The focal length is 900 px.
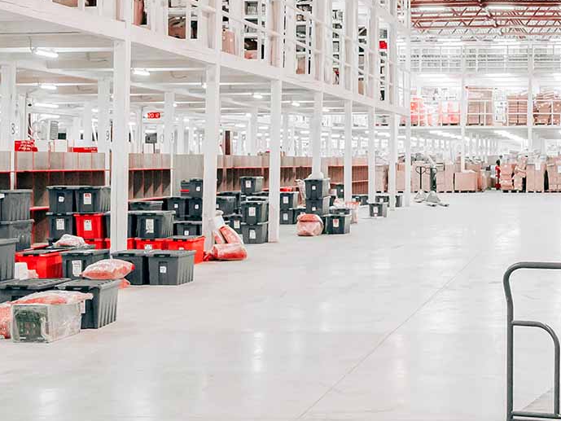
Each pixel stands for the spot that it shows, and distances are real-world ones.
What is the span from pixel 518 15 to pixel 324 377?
40.6 meters

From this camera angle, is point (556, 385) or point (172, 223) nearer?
point (556, 385)

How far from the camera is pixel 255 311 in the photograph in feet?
29.8

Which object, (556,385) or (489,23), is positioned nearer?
(556,385)

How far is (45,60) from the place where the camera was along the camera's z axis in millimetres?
14810

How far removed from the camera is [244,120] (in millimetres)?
38458

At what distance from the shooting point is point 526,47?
47294 millimetres

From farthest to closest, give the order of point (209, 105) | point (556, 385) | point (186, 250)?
point (209, 105) → point (186, 250) → point (556, 385)

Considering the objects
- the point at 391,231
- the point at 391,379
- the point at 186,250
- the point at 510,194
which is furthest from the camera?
the point at 510,194

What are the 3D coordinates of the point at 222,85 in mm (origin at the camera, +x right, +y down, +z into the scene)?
(-1220, -2644, 19210)

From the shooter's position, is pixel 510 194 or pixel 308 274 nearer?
pixel 308 274

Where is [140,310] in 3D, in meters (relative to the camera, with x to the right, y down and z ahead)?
(-1.41, 1.01, 9.28)

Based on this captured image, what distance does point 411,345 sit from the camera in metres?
7.32

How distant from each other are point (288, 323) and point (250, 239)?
339 inches

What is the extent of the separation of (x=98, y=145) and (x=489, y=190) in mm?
26907

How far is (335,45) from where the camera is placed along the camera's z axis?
933 inches

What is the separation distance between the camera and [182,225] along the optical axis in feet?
48.6

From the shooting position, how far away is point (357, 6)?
2377cm

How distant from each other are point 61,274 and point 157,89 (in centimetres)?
911

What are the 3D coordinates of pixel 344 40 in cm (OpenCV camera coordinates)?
(146, -391, 2056)

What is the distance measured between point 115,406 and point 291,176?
23.1 metres

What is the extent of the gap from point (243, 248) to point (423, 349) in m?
7.22

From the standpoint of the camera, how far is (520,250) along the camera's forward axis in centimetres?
1525
